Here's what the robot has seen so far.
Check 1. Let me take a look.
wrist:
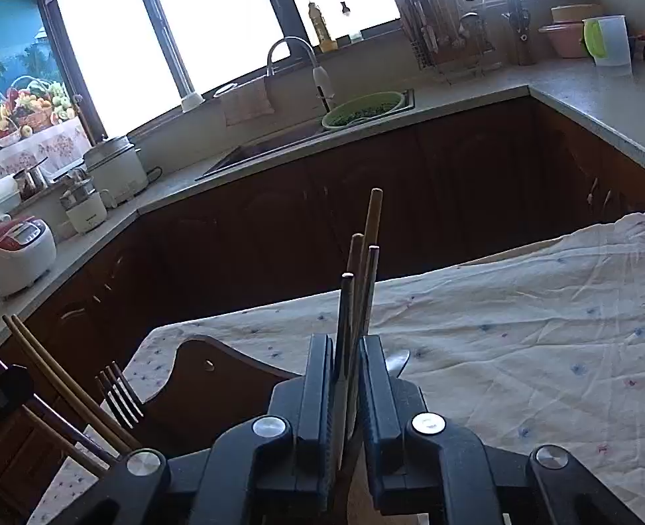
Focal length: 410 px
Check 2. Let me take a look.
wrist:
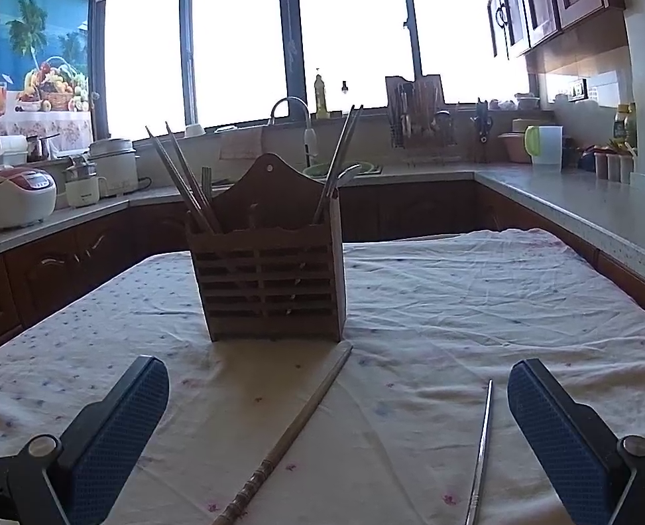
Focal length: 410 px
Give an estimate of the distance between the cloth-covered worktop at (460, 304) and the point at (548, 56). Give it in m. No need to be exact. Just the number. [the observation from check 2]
1.49
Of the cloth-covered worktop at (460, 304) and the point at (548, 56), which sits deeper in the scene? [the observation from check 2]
point at (548, 56)
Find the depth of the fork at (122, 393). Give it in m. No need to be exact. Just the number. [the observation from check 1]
0.22
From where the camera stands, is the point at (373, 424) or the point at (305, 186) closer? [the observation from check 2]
point at (373, 424)
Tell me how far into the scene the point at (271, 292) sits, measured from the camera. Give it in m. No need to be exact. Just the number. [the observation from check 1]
1.53
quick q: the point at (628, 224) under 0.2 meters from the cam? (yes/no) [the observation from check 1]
No
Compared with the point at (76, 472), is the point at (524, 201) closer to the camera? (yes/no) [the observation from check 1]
No
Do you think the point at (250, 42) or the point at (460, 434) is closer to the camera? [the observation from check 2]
point at (460, 434)
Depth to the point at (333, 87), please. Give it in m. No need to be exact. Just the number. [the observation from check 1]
1.57
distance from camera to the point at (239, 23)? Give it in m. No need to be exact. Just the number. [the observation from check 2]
2.04
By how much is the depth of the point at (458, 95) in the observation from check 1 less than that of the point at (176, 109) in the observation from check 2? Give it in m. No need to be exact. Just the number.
1.12
